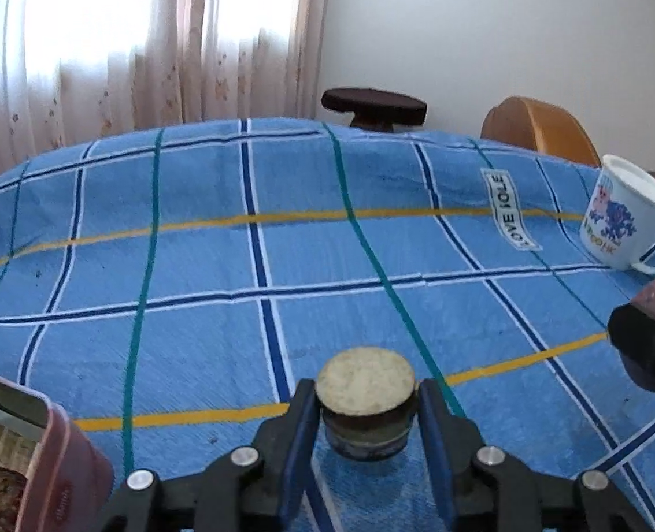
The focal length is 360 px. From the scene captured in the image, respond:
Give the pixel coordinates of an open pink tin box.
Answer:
[38,461]

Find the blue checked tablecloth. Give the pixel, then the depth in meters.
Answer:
[205, 281], 0.215 meters

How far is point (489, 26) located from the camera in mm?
1714

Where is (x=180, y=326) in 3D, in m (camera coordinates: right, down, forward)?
(-0.083, 0.032, 0.184)

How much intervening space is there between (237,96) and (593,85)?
7.253ft

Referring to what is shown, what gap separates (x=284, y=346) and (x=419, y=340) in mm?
73

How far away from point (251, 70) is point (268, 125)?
158.2 centimetres

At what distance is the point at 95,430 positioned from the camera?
5.02 inches

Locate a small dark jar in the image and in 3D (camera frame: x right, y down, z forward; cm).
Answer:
(367, 408), at (1.1, 4.1, 9.7)

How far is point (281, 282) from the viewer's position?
218mm

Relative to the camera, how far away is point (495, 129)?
5.017 ft

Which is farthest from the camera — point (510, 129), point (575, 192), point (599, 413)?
point (510, 129)

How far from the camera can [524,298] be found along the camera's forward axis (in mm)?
222

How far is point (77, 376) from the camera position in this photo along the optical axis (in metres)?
0.15

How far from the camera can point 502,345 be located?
18.5cm

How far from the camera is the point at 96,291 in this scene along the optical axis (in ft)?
0.66

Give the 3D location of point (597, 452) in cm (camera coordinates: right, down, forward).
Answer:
(13.6, 9.3, 12.2)

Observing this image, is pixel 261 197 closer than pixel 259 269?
No

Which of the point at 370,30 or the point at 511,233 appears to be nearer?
the point at 511,233
